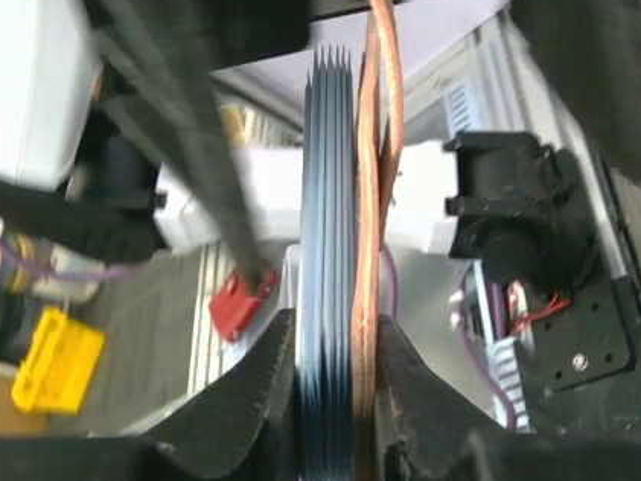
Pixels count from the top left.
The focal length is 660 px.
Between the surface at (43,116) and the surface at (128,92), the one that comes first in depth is the surface at (128,92).
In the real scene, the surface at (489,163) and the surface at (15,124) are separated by 28cm, point to point.
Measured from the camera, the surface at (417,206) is 42cm away.
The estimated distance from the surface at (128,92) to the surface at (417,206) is 27cm.
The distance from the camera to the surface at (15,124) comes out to 35cm.
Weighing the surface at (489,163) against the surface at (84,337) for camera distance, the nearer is the surface at (489,163).
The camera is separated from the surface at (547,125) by 58cm.
